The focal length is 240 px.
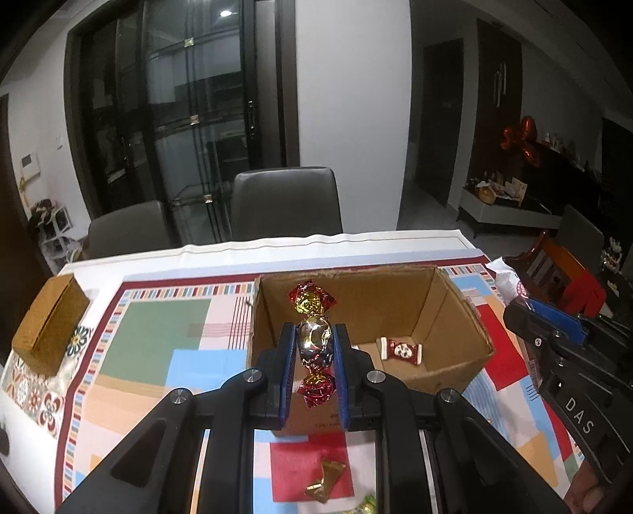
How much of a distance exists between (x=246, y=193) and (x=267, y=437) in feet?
2.478

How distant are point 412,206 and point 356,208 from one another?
57.80 inches

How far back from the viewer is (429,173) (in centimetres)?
283.2

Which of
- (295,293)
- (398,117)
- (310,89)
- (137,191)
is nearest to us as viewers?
(295,293)

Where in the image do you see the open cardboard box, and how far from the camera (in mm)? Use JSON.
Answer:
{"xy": [458, 316], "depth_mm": 246}

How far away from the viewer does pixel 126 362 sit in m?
0.324

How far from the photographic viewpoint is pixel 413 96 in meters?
2.515

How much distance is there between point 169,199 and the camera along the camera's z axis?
1363 mm

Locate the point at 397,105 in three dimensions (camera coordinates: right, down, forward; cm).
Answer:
(43.4, -85.2, 100.5)

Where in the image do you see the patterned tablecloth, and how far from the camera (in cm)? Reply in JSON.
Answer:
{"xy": [150, 344], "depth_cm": 36.3}

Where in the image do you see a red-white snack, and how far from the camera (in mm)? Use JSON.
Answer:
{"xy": [400, 350], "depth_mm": 326}

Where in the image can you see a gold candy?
(326, 480)

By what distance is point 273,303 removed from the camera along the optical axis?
0.987 feet

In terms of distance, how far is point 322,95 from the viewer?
969 millimetres

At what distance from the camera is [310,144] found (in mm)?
1133

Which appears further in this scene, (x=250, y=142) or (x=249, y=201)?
(x=250, y=142)

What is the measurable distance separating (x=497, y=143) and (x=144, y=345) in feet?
9.580

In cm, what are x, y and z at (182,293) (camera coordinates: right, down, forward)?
(-28.4, 5.2, 47.4)

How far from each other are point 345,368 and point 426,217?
258.4 centimetres

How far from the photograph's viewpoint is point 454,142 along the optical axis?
2100 mm

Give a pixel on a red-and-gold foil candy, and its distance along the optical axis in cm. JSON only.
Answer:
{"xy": [313, 342], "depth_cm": 10.7}

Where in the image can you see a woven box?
[49, 322]

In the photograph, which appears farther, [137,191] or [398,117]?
[137,191]
